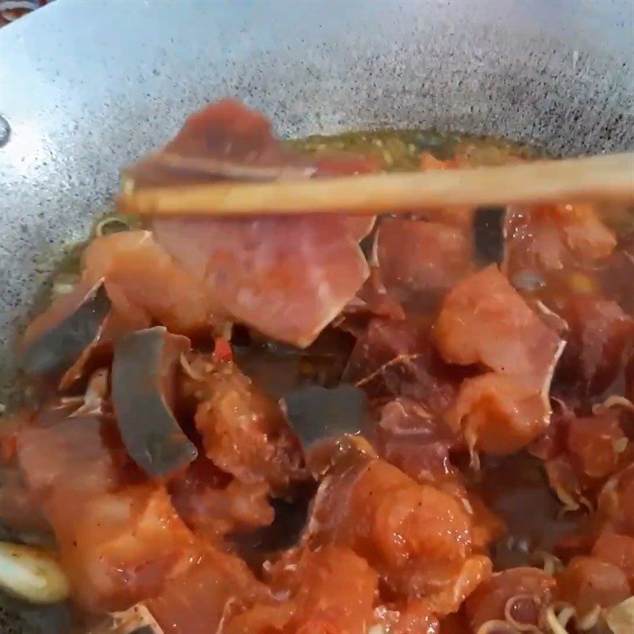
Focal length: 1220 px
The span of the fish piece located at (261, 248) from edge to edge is 6 centimeters.
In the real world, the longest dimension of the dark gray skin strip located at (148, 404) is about 4 centimeters.
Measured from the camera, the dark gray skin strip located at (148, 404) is 34 centimeters away.
